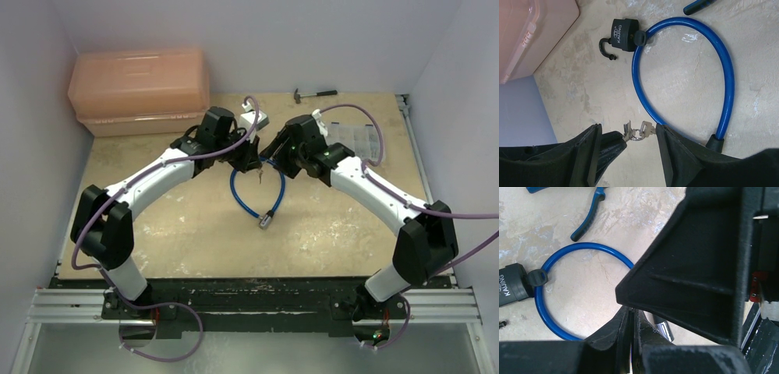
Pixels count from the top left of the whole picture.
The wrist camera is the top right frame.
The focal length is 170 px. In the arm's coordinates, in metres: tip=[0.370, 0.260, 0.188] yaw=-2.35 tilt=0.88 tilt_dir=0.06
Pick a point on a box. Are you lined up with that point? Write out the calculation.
Box: at (510, 35)
Going straight down, the gripper lands at: (700, 101)
Offset right in the image ≈ -0.342 m
Offset up in the image ≈ 0.120 m
Image right, in the arm's axes = (cos(yaw), sin(yaw)) = (cos(-2.35), sin(-2.35)) = (-0.703, -0.711)
Image up, in the arm's axes = (-sin(yaw), cos(yaw)) = (0.711, -0.703)
Move = offset right * image right + offset up * image up = -0.342 * (-0.703, -0.711) + 0.120 * (0.711, -0.703) = (0.326, 0.159) m
Target = tip + move = (0.370, 0.260) + (0.326, 0.159) = (0.696, 0.419) m
Length of the move = sqrt(0.326^2 + 0.159^2) = 0.363 m
Lined up (within 0.02 m)? 0.363 >= 0.02, so no
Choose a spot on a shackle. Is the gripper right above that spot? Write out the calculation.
Shackle: at (604, 46)
Going straight down, the gripper lands at: (700, 101)
Offset right in the image ≈ -0.214 m
Offset up in the image ≈ 0.098 m
Image right, in the arm's axes = (cos(yaw), sin(yaw)) = (cos(-2.35), sin(-2.35)) = (-0.703, -0.711)
Image up, in the arm's axes = (-sin(yaw), cos(yaw)) = (0.711, -0.703)
Move = offset right * image right + offset up * image up = -0.214 * (-0.703, -0.711) + 0.098 * (0.711, -0.703) = (0.220, 0.083) m
Target = tip + move = (0.370, 0.260) + (0.220, 0.083) = (0.590, 0.343) m
Length of the move = sqrt(0.220^2 + 0.083^2) = 0.235 m
Lined up (within 0.02 m)? 0.235 >= 0.02, so no
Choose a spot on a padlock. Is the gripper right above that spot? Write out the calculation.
Padlock: at (622, 34)
Going straight down, the gripper lands at: (700, 101)
Offset right in the image ≈ -0.131 m
Offset up in the image ≈ 0.111 m
Image right, in the arm's axes = (cos(yaw), sin(yaw)) = (cos(-2.35), sin(-2.35)) = (-0.703, -0.711)
Image up, in the arm's axes = (-sin(yaw), cos(yaw)) = (0.711, -0.703)
Move = offset right * image right + offset up * image up = -0.131 * (-0.703, -0.711) + 0.111 * (0.711, -0.703) = (0.171, 0.015) m
Target = tip + move = (0.370, 0.260) + (0.171, 0.015) = (0.541, 0.275) m
Length of the move = sqrt(0.171^2 + 0.015^2) = 0.172 m
Lined up (within 0.02 m)? 0.172 >= 0.02, so no
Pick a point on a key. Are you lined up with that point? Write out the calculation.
Key: at (639, 37)
Going straight down, the gripper lands at: (700, 101)
Offset right in the image ≈ -0.100 m
Offset up in the image ≈ 0.105 m
Image right, in the arm's axes = (cos(yaw), sin(yaw)) = (cos(-2.35), sin(-2.35)) = (-0.703, -0.711)
Image up, in the arm's axes = (-sin(yaw), cos(yaw)) = (0.711, -0.703)
Move = offset right * image right + offset up * image up = -0.100 * (-0.703, -0.711) + 0.105 * (0.711, -0.703) = (0.145, -0.003) m
Target = tip + move = (0.370, 0.260) + (0.145, -0.003) = (0.515, 0.257) m
Length of the move = sqrt(0.145^2 + (-0.003)^2) = 0.145 m
Lined up (within 0.02 m)? 0.145 >= 0.02, so no
